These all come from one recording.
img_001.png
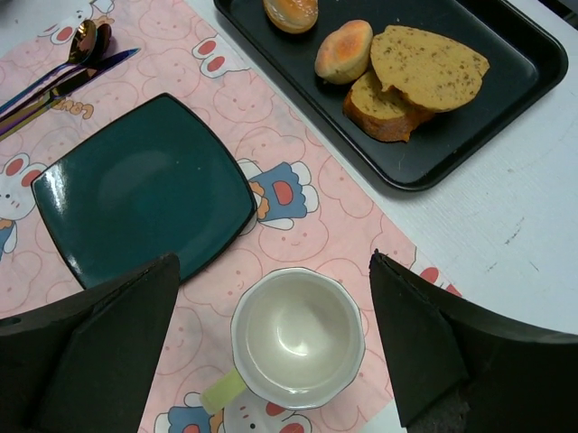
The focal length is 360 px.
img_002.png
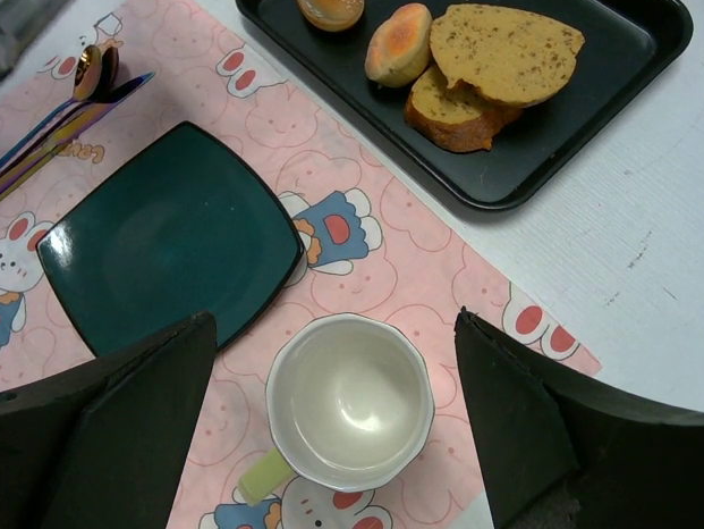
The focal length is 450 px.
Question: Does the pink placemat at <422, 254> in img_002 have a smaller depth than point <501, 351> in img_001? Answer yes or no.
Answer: No

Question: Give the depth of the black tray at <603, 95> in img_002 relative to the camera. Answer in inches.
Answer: 13.9 in

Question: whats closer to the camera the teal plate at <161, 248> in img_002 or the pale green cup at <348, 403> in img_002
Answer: The pale green cup

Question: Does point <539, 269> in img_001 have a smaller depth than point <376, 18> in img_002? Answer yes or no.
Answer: Yes

